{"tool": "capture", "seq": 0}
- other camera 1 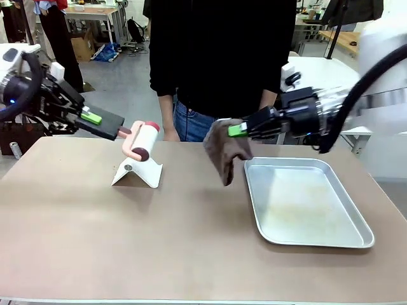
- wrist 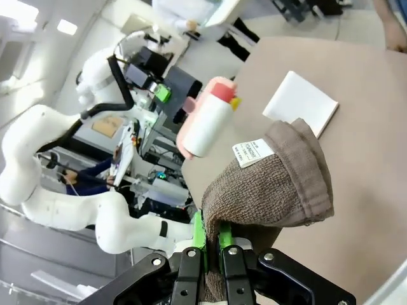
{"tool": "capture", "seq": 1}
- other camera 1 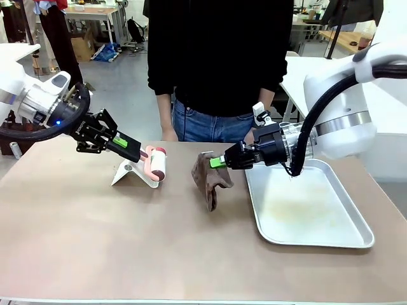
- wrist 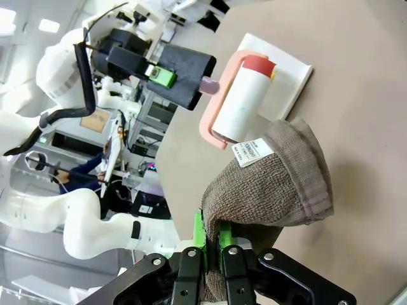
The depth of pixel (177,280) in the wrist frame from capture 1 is 8.5 cm.
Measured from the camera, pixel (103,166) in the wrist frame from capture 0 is 286.8 cm away.
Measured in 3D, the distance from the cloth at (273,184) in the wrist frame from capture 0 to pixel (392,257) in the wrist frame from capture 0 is 26.5 cm.
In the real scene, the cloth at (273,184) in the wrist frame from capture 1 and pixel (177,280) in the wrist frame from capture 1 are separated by 7.4 cm, point to point.
